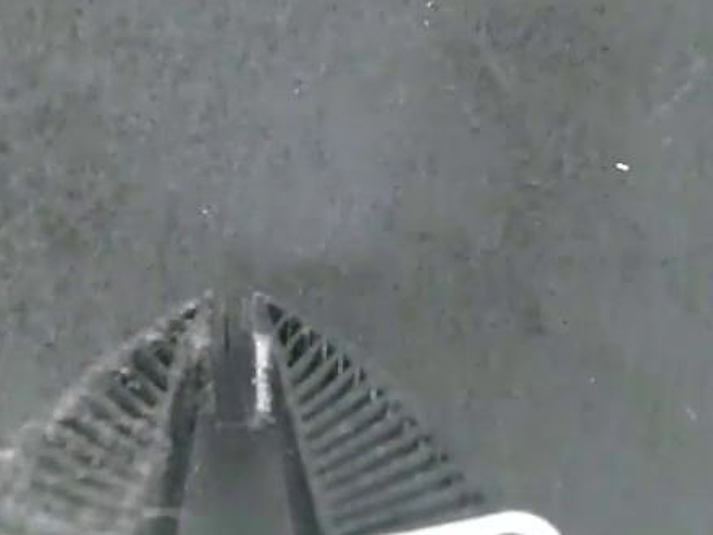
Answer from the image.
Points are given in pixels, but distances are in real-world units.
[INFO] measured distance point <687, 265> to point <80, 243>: 0.124 m
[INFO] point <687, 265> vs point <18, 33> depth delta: 0.040 m
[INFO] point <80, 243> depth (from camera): 0.129 m
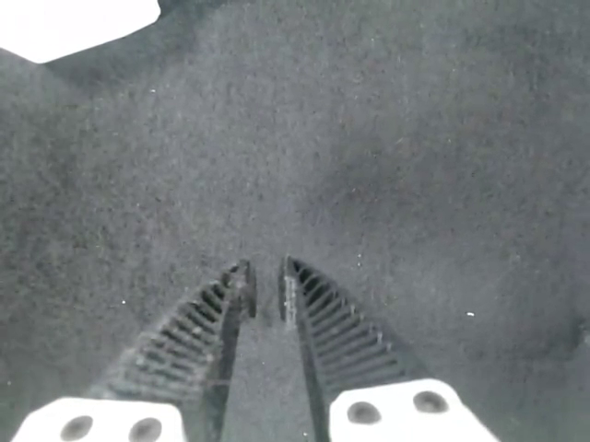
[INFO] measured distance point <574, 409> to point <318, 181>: 0.149 m
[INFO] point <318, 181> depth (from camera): 0.159 m
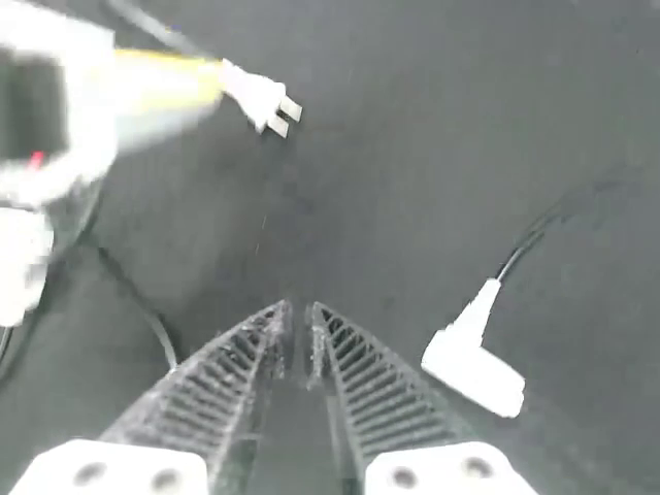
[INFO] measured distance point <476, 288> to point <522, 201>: 0.059 m
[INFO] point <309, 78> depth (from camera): 0.276 m
